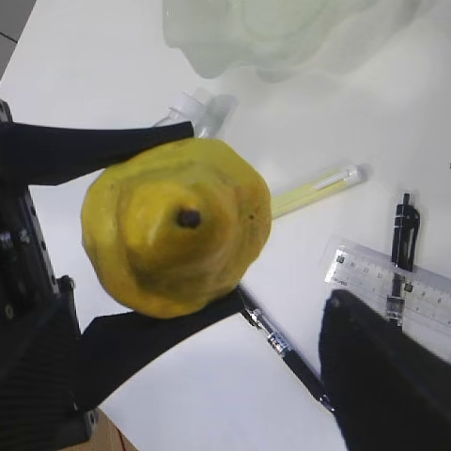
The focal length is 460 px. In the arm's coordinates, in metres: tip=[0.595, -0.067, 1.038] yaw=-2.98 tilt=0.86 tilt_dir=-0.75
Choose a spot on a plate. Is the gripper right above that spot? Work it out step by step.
Plate: pixel (271, 34)
Spot straight below the gripper: (393, 305)
Error right in the image ≈ -0.089 m
Error up in the image ≈ 0.251 m
Image right, in the arm's axes = (cos(yaw), sin(yaw)) = (cos(-2.98), sin(-2.98)) = (-0.987, -0.161)
Image up, in the arm's axes = (-sin(yaw), cos(yaw)) = (0.161, -0.987)
Move = error right × image right + error up × image up = -0.089 × (-0.987, -0.161) + 0.251 × (0.161, -0.987) = (0.128, -0.233) m
Goal = tip + move = (0.595, -0.067) + (0.128, -0.233) = (0.723, -0.300) m
Distance to move = √(0.128² + (-0.233)²) = 0.266 m
Lined up (within 0.02 m)? 0.266 ≥ 0.02, so no
